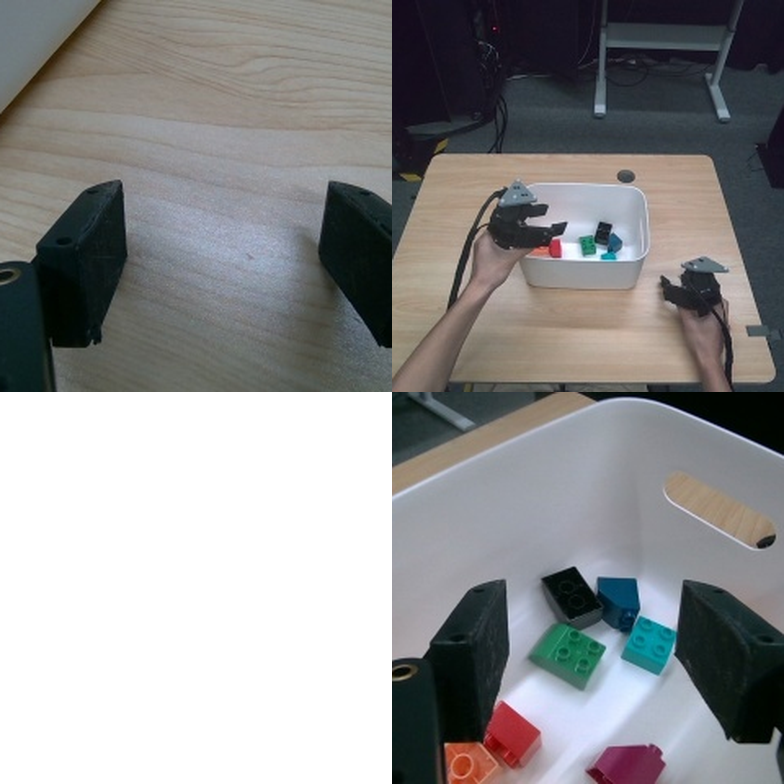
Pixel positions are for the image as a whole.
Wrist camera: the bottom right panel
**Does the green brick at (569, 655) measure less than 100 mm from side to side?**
yep

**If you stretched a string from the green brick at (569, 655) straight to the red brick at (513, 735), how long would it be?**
67 mm

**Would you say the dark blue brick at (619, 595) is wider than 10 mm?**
yep

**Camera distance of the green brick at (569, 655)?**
249 mm

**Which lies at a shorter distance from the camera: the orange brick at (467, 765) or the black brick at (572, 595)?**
the orange brick

